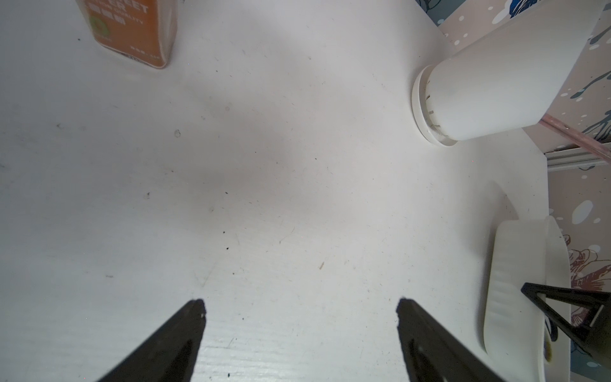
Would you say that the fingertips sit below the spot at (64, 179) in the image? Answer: yes
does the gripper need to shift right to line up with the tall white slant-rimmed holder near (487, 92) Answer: yes
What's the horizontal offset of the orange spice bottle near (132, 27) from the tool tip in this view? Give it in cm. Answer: left: 10.0 cm
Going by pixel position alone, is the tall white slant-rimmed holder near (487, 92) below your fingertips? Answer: no
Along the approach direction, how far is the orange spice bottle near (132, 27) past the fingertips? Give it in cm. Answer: 9.0 cm
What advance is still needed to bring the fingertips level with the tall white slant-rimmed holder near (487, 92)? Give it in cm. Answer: 20.4 cm
